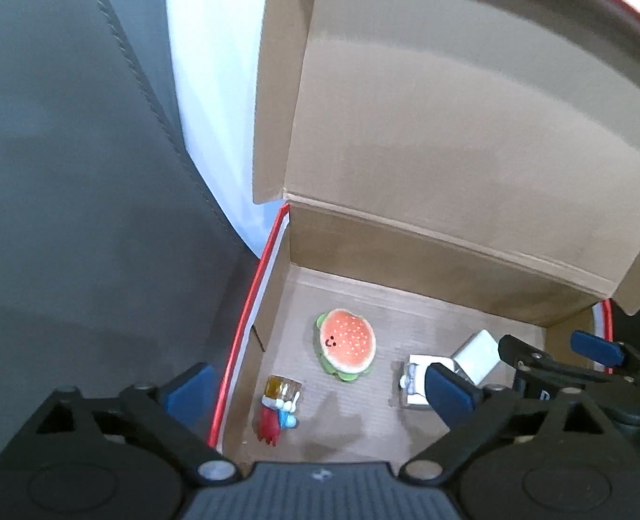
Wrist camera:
Operator: Is pixel (320, 131) further back in the scene than pixel (492, 51)? Yes or no?
Robot: yes
Operator: So how far away from us is pixel (355, 337) in this picture? No need to be exact.
Robot: 29 cm
Operator: Distance between pixel (355, 337) and pixel (69, 287) please
No need to be exact.
Robot: 22 cm
Operator: Pixel (145, 433) is how far from the camera? No need to be exact.
Robot: 7 cm
Operator: What is the distance between the camera and pixel (367, 264)? No need to be exact.
Robot: 31 cm
Operator: I'd like the distance from the camera to pixel (69, 287). No need to be exact.
Robot: 16 cm
